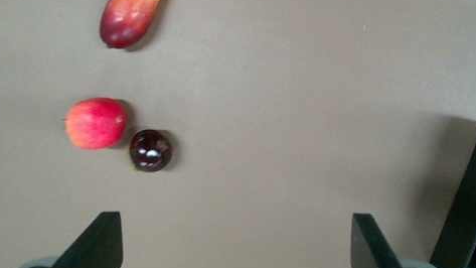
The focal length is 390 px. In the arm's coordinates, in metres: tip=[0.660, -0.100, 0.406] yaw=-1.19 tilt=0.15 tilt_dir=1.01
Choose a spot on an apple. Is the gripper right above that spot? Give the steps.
Apple: at (95, 121)
Where the gripper would land: (278, 136)
Error right in the picture ≈ -0.246 m
Error up in the picture ≈ 0.029 m
Picture right, in the arm's axes = (cos(yaw), sin(yaw)) = (cos(-1.19), sin(-1.19)) = (0.372, -0.928)
Picture up, in the arm's axes = (-sin(yaw), cos(yaw)) = (0.928, 0.372)
Move = error right * picture right + error up * picture up = -0.246 * (0.372, -0.928) + 0.029 * (0.928, 0.372) = (-0.065, 0.239) m
Target = tip + move = (0.660, -0.100) + (-0.065, 0.239) = (0.595, 0.139) m
Distance to move = sqrt((-0.065)^2 + 0.239^2) = 0.248 m
Lined up (within 0.02 m)? 0.248 >= 0.02, so no
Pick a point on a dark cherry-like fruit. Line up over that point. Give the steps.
Dark cherry-like fruit: at (151, 149)
Where the gripper would land: (278, 136)
Error right in the picture ≈ -0.174 m
Error up in the picture ≈ -0.011 m
Picture right, in the arm's axes = (cos(yaw), sin(yaw)) = (cos(-1.19), sin(-1.19)) = (0.372, -0.928)
Picture up, in the arm's axes = (-sin(yaw), cos(yaw)) = (0.928, 0.372)
Move = error right * picture right + error up * picture up = -0.174 * (0.372, -0.928) + (-0.011) * (0.928, 0.372) = (-0.075, 0.157) m
Target = tip + move = (0.660, -0.100) + (-0.075, 0.157) = (0.585, 0.057) m
Distance to move = sqrt((-0.075)^2 + 0.157^2) = 0.174 m
Lined up before moving (within 0.02 m)? 0.174 >= 0.02, so no
